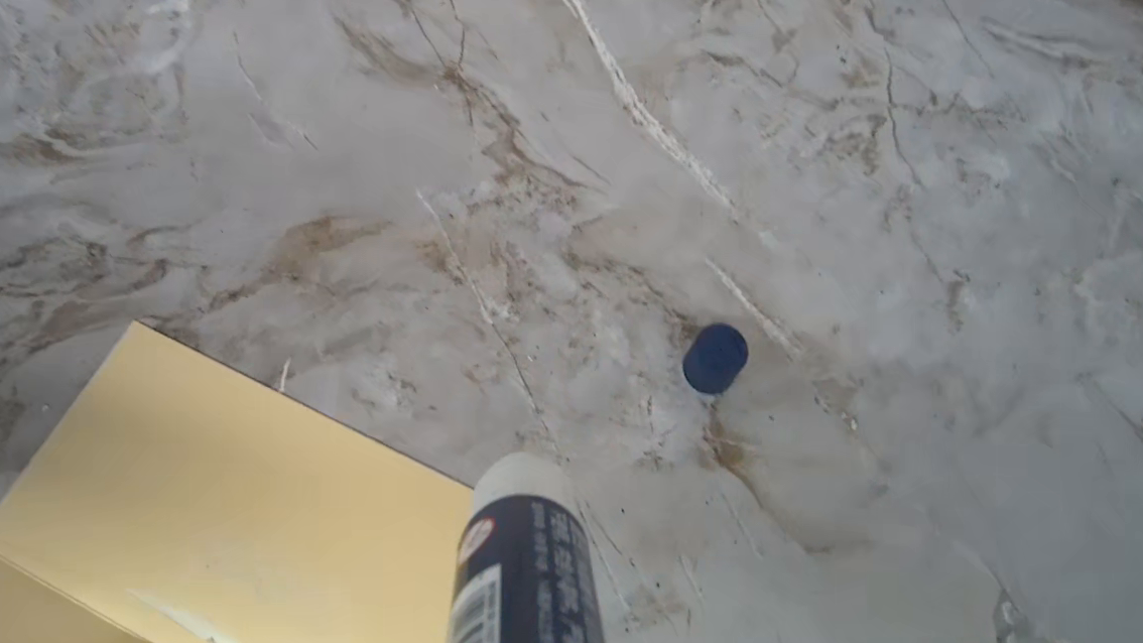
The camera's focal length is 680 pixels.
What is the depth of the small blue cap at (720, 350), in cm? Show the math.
Real size ≈ 3.3 cm
Opposite edges: (694, 389), (735, 328)
Size in the image = √((735 - 694)² + (389 - 328)²) = 73 px
Distance from the camera = focal length · real size / size in the image = 680 · 3.3 / 73 = 30.7 cm
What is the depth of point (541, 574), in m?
0.106
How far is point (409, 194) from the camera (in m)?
0.372
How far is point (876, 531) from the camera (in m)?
0.308
